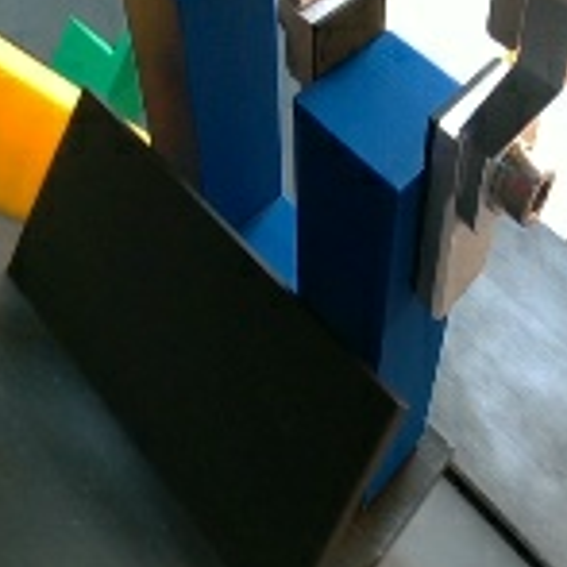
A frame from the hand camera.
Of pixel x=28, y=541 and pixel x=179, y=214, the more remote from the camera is pixel x=179, y=214.
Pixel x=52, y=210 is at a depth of 7 inches.
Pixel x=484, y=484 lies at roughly 13 inches from the camera.
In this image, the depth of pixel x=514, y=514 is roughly 13 inches.
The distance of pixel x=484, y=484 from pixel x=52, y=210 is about 10 inches.
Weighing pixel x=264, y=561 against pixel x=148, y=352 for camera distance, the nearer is pixel x=264, y=561.
